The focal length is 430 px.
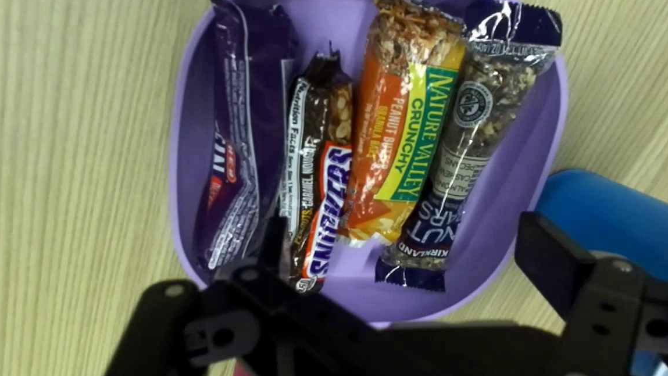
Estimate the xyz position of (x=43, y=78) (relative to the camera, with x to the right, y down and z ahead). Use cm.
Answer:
(-13.7, -5.1, 19.7)

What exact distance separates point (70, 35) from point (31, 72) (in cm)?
2.7

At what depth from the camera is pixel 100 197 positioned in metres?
0.227

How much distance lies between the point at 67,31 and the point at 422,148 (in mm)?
174

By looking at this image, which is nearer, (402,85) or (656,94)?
(402,85)

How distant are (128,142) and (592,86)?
250mm

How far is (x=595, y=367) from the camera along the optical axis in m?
0.076

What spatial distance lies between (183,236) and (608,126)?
0.792 feet

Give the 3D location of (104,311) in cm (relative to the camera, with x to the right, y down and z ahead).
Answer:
(-14.1, 7.6, 25.9)

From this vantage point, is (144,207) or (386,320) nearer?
(144,207)

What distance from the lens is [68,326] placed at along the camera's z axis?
0.851 ft

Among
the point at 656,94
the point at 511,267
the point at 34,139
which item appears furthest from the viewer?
the point at 511,267

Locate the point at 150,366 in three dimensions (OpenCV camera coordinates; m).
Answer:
(-0.036, 0.035, 0.083)

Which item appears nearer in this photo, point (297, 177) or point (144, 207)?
point (297, 177)

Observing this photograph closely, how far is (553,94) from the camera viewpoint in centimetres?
21.5

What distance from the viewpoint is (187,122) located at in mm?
189

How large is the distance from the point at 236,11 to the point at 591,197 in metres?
0.214

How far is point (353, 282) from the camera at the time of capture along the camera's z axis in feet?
0.888

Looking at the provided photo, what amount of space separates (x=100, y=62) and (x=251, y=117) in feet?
0.269

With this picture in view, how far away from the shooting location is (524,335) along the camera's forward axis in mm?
96

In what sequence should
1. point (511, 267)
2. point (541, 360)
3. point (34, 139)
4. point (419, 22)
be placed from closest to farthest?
point (541, 360) < point (419, 22) < point (34, 139) < point (511, 267)

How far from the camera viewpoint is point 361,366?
7.6 centimetres

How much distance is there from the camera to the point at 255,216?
201 millimetres
